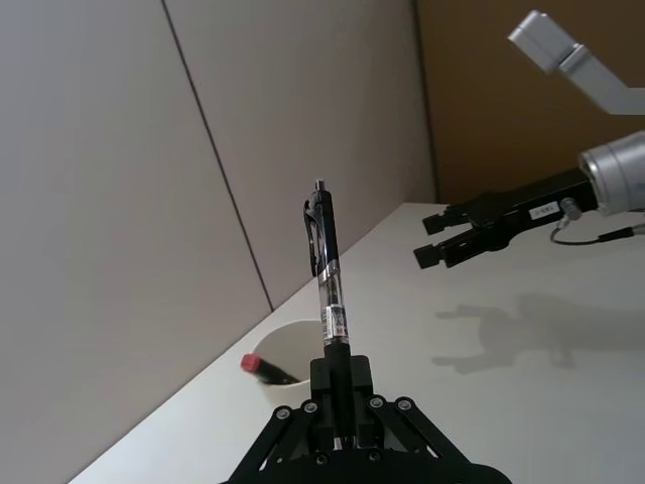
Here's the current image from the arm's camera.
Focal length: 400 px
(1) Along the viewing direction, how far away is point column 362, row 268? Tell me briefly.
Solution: The camera sees point column 362, row 268 at a depth of 68.5 cm.
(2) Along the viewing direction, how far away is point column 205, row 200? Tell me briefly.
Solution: The camera sees point column 205, row 200 at a depth of 51.9 cm.
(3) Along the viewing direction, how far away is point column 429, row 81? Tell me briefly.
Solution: The camera sees point column 429, row 81 at a depth of 87.6 cm.
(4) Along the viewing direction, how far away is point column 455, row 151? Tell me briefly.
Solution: The camera sees point column 455, row 151 at a depth of 90.9 cm.
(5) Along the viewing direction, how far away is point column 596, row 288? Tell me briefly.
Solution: The camera sees point column 596, row 288 at a depth of 52.4 cm.
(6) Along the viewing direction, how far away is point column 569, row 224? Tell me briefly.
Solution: The camera sees point column 569, row 224 at a depth of 69.6 cm.
